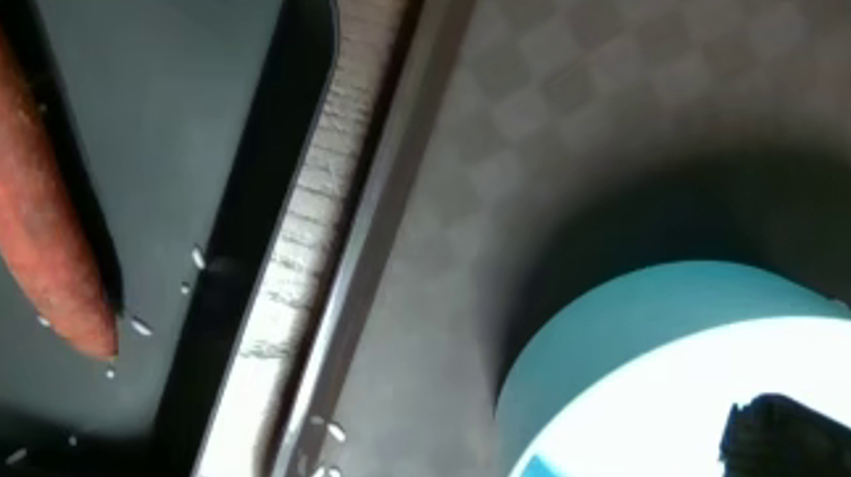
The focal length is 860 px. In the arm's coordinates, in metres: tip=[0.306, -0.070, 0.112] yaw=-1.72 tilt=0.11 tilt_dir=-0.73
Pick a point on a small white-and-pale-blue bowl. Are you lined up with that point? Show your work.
Small white-and-pale-blue bowl: at (696, 336)
Where the gripper would land: (283, 122)
Gap right in the image ≈ 0.085 m
Gap up in the image ≈ -0.037 m
Image right, in the arm's axes = (cos(yaw), sin(yaw)) = (cos(-1.72), sin(-1.72)) = (-0.149, -0.989)
Image up, in the arm's axes = (-sin(yaw), cos(yaw)) = (0.989, -0.149)
Move = gap right × image right + gap up × image up = 0.085 × (-0.149, -0.989) + (-0.037) × (0.989, -0.149) = (-0.049, -0.079) m
New position = tip + move = (0.306, -0.070) + (-0.049, -0.079) = (0.257, -0.149) m
Distance to move = √((-0.049)² + (-0.079)²) = 0.093 m
Lined up (within 0.02 m)? 0.093 ≥ 0.02, so no
